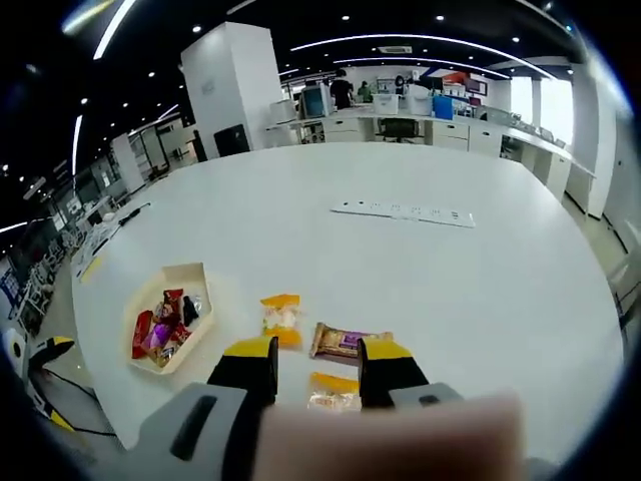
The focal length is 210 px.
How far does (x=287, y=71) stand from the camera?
4.86 metres

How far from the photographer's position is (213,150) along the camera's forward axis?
274.4cm

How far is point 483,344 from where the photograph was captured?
6.50 inches

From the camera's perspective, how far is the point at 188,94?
7.070 feet

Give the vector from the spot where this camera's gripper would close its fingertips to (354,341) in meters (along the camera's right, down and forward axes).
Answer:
(0.025, 0.044, 0.072)

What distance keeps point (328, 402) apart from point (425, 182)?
0.51 meters

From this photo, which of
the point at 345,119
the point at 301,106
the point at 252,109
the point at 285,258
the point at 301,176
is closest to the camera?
the point at 285,258

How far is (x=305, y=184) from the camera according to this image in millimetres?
552

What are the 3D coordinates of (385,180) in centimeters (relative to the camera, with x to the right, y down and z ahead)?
(17.0, -16.3, 50.3)

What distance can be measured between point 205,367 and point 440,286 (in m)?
0.32

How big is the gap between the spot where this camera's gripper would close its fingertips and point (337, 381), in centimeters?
8.8

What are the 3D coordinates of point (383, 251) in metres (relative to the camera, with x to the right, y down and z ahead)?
(0.099, 0.009, 0.312)

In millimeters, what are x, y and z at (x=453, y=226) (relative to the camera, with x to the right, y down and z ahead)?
(245, -33, 328)

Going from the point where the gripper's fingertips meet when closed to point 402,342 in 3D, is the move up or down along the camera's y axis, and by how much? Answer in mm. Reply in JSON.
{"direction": "down", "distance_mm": 50}

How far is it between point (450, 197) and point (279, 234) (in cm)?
37.8

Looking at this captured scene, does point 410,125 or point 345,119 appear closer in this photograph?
point 345,119

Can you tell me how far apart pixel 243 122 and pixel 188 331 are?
9.222 feet

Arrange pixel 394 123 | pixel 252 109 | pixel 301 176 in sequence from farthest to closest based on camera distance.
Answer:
pixel 394 123, pixel 252 109, pixel 301 176

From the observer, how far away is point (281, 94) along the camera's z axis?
2.72 metres

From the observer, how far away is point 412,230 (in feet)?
1.11

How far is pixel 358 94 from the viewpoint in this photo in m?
4.82

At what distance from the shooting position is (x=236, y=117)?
7.491 ft

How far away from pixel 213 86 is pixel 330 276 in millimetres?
3148

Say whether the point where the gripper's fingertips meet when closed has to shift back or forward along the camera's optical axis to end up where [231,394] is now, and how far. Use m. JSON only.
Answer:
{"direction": "back", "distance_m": 0.076}

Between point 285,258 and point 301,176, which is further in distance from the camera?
point 301,176

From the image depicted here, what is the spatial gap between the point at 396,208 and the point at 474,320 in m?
0.26

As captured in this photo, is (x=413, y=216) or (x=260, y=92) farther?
(x=260, y=92)
